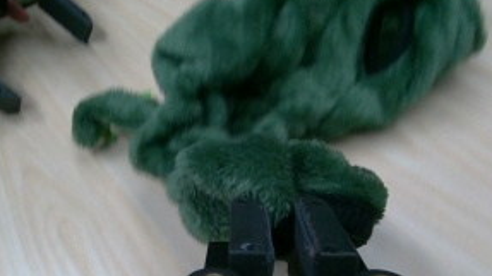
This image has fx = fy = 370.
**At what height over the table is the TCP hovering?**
Around 6 cm.

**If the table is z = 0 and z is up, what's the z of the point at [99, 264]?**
Around 0 cm.

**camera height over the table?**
Around 16 cm.

